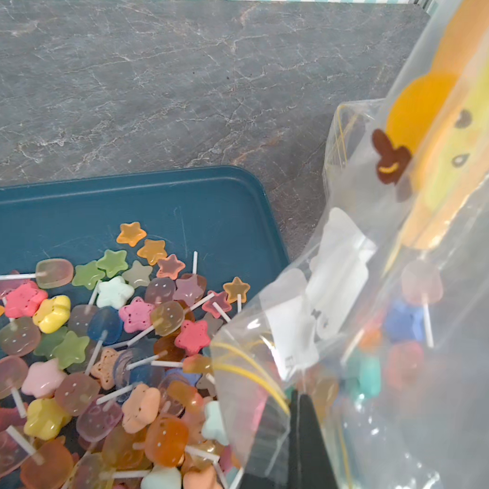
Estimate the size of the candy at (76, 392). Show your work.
Real span ≈ 2.2 cm
Edge pixels: (63, 380), (90, 404)
Span in the image = √((90 - 63)² + (404 - 380)²) = 36 px
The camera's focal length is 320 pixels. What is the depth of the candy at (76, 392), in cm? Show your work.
Distance = focal length × real span / span in the image = 320 × 2.2 / 36 = 19.6 cm
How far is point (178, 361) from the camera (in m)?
0.22
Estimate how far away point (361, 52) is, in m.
0.51
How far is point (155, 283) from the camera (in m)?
0.24
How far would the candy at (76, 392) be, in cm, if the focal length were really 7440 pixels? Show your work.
Distance = focal length × real span / span in the image = 7440 × 2.2 / 36 = 454.7 cm
